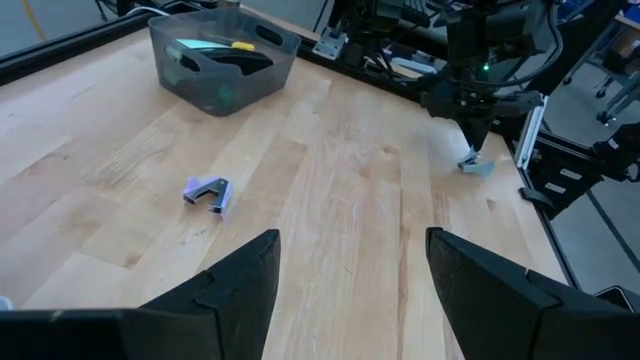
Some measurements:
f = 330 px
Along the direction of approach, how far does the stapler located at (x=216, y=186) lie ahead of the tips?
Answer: 0.216 m
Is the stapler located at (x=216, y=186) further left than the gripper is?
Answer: Yep
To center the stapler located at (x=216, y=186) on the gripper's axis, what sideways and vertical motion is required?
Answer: 0.120 m left, 0.061 m down
